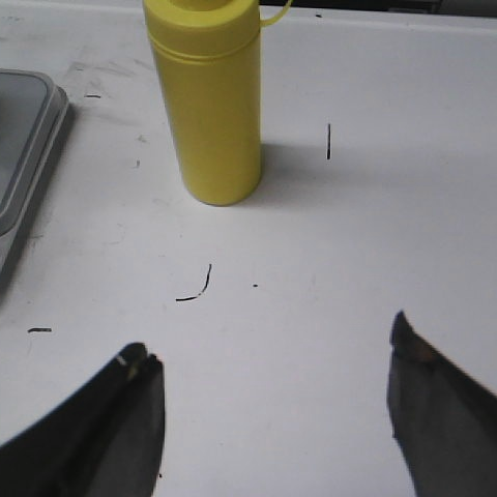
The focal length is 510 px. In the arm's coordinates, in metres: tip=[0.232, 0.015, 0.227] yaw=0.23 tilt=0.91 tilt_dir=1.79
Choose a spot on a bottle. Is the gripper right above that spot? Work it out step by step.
Bottle: at (205, 40)
Spot straight below the gripper: (276, 482)
Offset right in the image ≈ -0.030 m
Offset up in the image ≈ 0.186 m
Image right, in the arm's axes = (cos(yaw), sin(yaw)) = (cos(0.23), sin(0.23)) = (0.974, 0.228)
Image up, in the arm's axes = (-sin(yaw), cos(yaw)) = (-0.228, 0.974)
Move = offset right × image right + offset up × image up = -0.030 × (0.974, 0.228) + 0.186 × (-0.228, 0.974) = (-0.072, 0.174) m
Target = tip + move = (0.232, 0.015) + (-0.072, 0.174) = (0.160, 0.189) m
Distance to move = √((-0.072)² + 0.174²) = 0.188 m
Lined up (within 0.02 m)? 0.188 ≥ 0.02, so no
